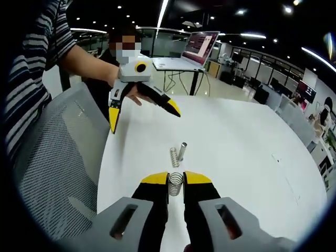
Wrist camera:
What's the camera's distance to the surface at (171, 66)?
50.6 centimeters
Between the surface at (118, 186) and the surface at (84, 72), how much farther out is the latter?
3.2 centimeters
How much distance separates the camera from the surface at (145, 49)?
442.1 centimeters
From where the camera sits, does the spring at (176, 181) lie nearer than the surface at (172, 53)?
Yes
